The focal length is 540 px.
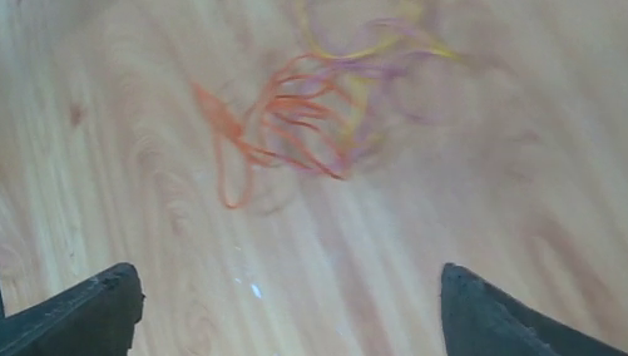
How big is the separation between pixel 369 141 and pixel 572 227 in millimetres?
106

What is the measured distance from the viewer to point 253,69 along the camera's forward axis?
32.5 cm

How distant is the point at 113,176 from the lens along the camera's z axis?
1.189 ft

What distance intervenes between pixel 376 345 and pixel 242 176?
12.3 cm

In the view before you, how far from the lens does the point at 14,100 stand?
16.70 inches

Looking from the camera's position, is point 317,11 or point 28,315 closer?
point 28,315

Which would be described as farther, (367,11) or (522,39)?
(367,11)

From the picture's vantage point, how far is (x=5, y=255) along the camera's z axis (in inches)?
15.73

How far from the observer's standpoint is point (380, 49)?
29.0 cm

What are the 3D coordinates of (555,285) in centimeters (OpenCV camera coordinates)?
(10.5, 4.7, 23.2)

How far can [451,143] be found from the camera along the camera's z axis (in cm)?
26.4

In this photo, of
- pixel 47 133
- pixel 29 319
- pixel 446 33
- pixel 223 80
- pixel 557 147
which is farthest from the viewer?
pixel 47 133

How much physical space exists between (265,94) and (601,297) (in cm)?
20.2

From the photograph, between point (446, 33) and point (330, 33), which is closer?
point (446, 33)

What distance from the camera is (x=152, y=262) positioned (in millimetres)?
335

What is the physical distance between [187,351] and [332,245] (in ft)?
0.370

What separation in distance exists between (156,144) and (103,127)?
0.052 metres

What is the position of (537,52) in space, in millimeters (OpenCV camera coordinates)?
(103, -58, 254)

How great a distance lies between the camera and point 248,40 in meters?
0.330

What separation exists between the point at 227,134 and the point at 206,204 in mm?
44

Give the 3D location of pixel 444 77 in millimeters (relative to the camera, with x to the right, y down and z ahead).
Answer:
(65, -50, 272)

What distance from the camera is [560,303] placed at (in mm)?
230

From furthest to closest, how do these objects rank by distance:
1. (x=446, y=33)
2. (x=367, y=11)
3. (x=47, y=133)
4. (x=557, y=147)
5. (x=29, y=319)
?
(x=47, y=133)
(x=367, y=11)
(x=446, y=33)
(x=557, y=147)
(x=29, y=319)
